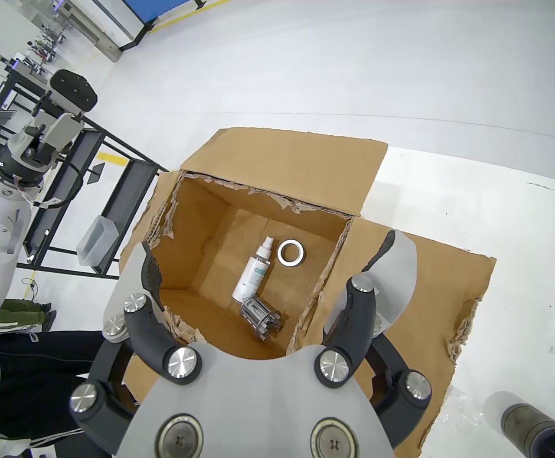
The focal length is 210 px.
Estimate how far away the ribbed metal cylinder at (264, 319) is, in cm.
35.3
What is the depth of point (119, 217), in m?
1.210
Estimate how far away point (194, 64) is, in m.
2.189
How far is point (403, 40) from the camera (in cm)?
116.3
